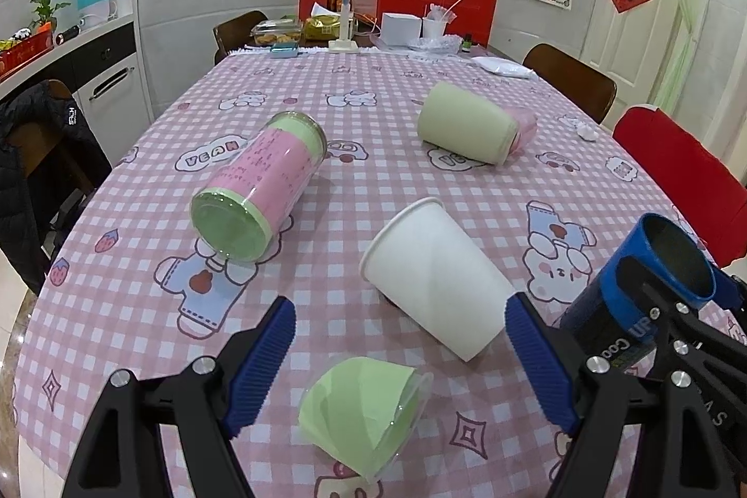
(1) Estimate the white paper cup near (432,277)'s real width, not how big it looks in the image. I need it in cm. Answer in a sentence.
Solution: I'd put it at 5.7 cm.
(2) Which is nearer to us in this shot, the white paper cup near (432,277) or the small green cup near (364,408)? Answer in a sentence.
Solution: The small green cup is nearer.
(3) how long the white paper cup near (432,277) is in cm? Tell me briefly.
Solution: Approximately 8.6 cm.
(4) What distance separates the blue cup near (609,300) from the camera in cm? Tell me briefly.
Solution: 13.9 cm.
